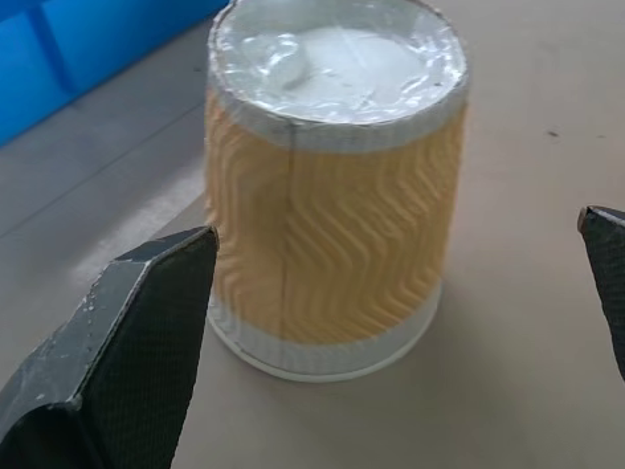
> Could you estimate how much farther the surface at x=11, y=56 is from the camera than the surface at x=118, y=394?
Roughly 12.4 cm.
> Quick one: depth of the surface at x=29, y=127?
Roughly 22.0 cm.
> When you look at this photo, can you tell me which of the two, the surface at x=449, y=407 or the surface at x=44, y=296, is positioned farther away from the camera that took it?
The surface at x=44, y=296.
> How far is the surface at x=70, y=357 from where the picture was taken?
Roughly 6.5 cm.
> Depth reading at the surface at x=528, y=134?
Roughly 21.3 cm.
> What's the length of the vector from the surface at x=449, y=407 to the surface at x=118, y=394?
Roughly 10.1 cm.
